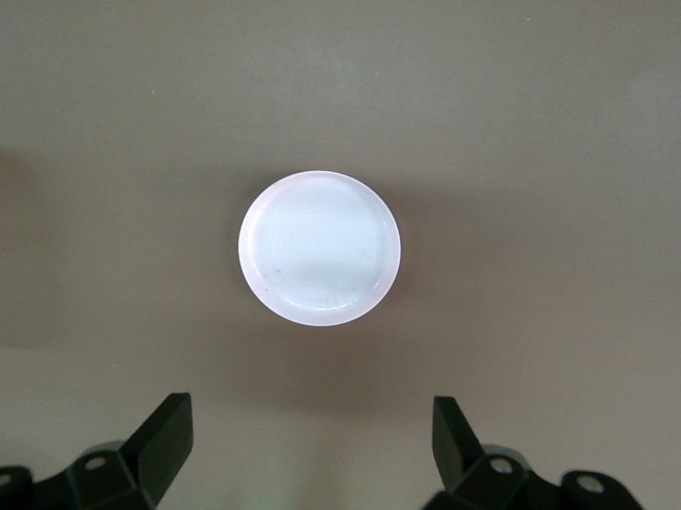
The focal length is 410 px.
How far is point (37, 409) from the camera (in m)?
0.558
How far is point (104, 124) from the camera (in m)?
0.452
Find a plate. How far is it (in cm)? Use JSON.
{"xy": [320, 249], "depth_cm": 48.5}
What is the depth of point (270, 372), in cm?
53.6
